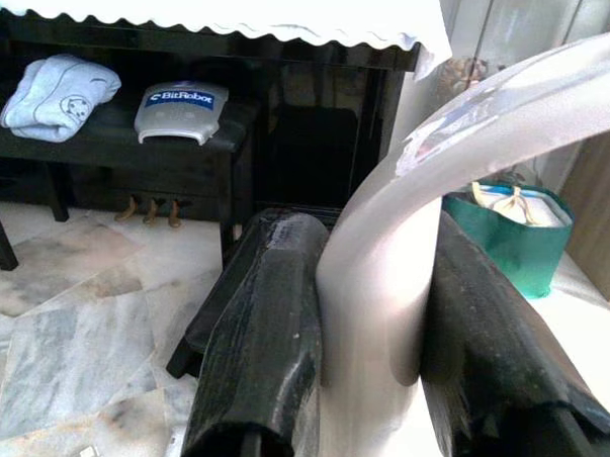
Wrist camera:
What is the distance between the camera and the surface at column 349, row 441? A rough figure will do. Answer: 8 cm
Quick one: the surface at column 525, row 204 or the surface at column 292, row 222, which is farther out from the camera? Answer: The surface at column 525, row 204
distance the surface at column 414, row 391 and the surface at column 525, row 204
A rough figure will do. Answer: 123 cm
